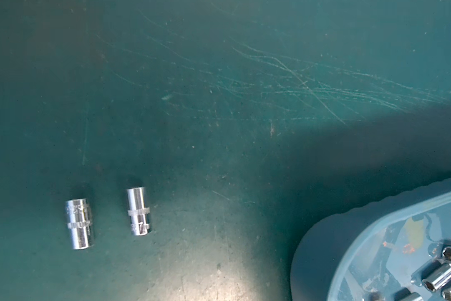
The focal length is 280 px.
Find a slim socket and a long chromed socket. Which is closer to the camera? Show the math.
Slim socket: at (443, 274), depth ≈ 23.3 cm
Long chromed socket: at (79, 210), depth ≈ 14.9 cm
Comparison: 14.9 < 23.3
Closer: long chromed socket
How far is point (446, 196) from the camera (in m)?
0.154
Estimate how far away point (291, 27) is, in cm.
18.6
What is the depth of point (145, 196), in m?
0.162
